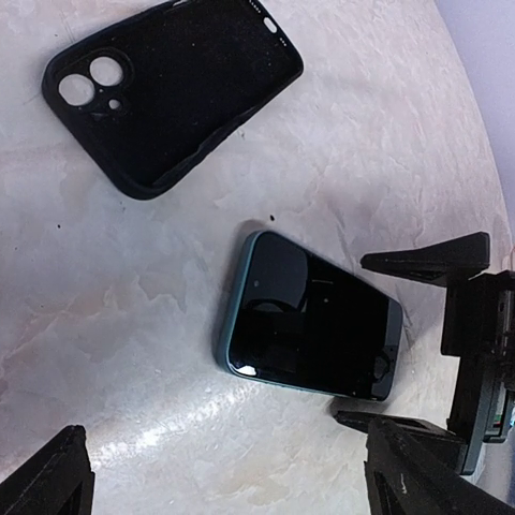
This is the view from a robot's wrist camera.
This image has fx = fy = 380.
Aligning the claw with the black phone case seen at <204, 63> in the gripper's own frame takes 10 millimetres to the left and 99 millimetres up.
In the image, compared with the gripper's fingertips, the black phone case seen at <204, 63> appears higher.
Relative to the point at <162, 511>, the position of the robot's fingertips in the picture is higher.
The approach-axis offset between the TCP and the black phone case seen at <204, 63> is 143 millimetres.
